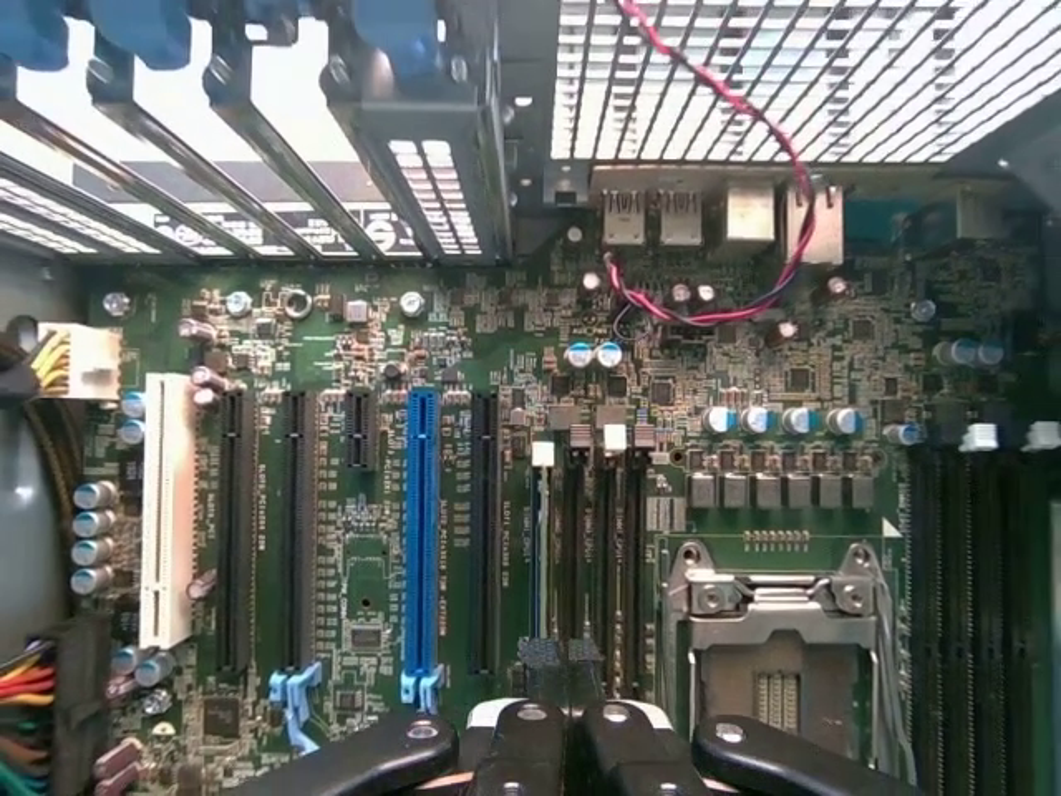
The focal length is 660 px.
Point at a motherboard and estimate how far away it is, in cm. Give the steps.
Pixel: (451, 488)
Edge pixels: (108, 511), (982, 507)
Size in pixels = √((982 − 108)² + (511 − 507)²) = 874 px
Physical size ≈ 29.0 cm
Distance = focal length × physical size / size in pixels = 660 × 29.0 / 874 = 21.9 cm
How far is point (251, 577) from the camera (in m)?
0.21
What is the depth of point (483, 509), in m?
0.21
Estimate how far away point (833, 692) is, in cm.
21.1
